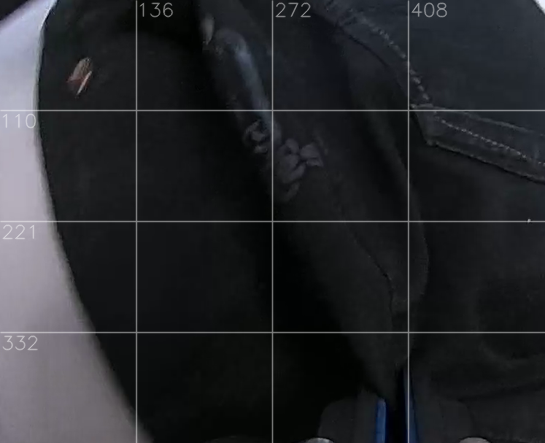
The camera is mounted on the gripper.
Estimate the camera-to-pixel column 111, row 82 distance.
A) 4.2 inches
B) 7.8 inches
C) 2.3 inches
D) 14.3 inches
B)

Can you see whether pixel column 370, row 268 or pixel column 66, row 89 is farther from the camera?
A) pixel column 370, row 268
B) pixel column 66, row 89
B)

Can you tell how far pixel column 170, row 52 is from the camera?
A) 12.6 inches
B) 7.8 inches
B)

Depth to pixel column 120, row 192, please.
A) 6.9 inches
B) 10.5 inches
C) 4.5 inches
A)

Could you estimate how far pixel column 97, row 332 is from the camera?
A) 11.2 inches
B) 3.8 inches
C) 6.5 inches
C)

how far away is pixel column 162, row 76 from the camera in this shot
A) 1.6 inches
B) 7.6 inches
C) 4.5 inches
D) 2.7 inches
B)

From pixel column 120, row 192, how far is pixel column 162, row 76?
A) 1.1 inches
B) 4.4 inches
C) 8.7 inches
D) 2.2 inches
D)

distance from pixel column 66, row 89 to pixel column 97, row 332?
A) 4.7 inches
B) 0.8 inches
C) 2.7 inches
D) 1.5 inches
A)

